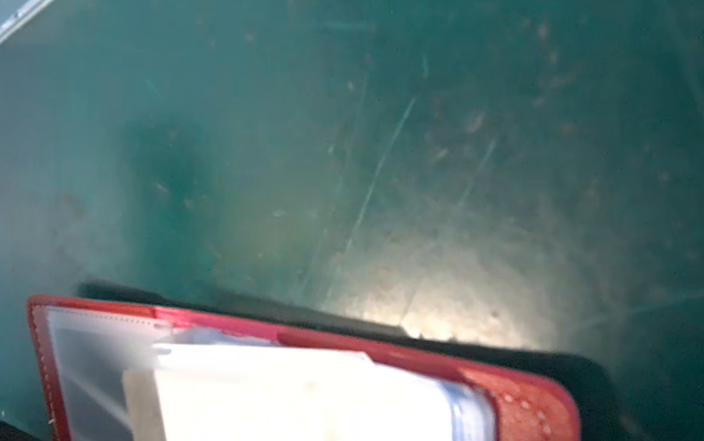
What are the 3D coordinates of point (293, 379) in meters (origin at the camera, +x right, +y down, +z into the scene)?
(-0.012, 0.031, 0.099)

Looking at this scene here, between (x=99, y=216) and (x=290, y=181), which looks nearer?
(x=290, y=181)

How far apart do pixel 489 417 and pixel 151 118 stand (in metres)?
0.097

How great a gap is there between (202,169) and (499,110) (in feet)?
0.217

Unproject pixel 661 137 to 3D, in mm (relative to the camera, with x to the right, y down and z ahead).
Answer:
(39, -9, 66)

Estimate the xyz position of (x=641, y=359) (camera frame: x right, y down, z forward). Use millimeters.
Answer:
(40, 18, 68)

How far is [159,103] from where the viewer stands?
11.8 centimetres

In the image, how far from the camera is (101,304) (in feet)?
0.436

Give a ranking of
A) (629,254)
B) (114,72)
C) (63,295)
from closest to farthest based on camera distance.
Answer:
1. (629,254)
2. (114,72)
3. (63,295)

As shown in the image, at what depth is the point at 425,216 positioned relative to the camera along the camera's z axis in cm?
8.4

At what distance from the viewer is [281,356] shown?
0.099 meters

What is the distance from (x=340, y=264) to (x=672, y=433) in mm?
57

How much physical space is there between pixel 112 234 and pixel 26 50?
5.8 cm

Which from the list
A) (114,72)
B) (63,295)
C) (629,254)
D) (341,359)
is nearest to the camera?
(629,254)

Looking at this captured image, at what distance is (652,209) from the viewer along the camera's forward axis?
6.7 centimetres

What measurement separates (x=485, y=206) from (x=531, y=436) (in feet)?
0.111

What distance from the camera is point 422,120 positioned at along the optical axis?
0.083 meters

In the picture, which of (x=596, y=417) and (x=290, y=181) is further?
(x=290, y=181)

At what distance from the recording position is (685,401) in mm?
66

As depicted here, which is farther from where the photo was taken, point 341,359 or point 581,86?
point 341,359

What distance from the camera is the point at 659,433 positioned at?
0.222 feet

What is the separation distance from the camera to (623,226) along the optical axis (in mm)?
69

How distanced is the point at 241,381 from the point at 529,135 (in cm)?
7.4
